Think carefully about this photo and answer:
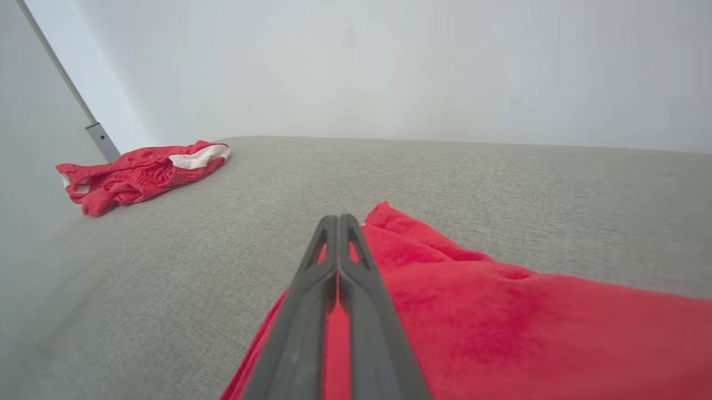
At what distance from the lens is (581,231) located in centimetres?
20.2

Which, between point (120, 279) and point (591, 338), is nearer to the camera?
point (591, 338)

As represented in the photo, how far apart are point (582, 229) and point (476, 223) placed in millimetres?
67

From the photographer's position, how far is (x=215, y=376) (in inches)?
6.73

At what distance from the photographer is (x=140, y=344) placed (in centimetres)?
20.1

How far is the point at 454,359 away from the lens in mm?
123

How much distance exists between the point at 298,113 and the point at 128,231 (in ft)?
1.391

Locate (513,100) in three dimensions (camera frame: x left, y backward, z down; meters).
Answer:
(-0.235, -0.458, -0.148)

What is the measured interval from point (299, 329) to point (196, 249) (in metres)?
0.249

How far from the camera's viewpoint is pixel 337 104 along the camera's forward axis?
608mm

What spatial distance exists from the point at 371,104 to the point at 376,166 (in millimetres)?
274

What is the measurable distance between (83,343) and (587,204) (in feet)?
1.309

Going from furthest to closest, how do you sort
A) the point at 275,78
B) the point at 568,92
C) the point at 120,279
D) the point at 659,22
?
1. the point at 275,78
2. the point at 568,92
3. the point at 659,22
4. the point at 120,279

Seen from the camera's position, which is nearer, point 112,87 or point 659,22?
point 659,22

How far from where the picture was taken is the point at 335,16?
1.719 ft

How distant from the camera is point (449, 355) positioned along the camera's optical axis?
124mm

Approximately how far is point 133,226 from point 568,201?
438mm

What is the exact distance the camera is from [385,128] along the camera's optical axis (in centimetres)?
58.3

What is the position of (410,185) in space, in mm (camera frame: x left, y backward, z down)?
(-51, -289, -14)

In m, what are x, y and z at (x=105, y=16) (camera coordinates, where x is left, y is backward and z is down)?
(0.699, -0.818, -0.514)

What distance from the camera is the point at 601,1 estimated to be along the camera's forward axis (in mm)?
359

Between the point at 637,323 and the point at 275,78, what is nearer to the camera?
the point at 637,323

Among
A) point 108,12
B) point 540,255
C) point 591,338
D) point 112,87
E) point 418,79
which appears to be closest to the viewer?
point 591,338
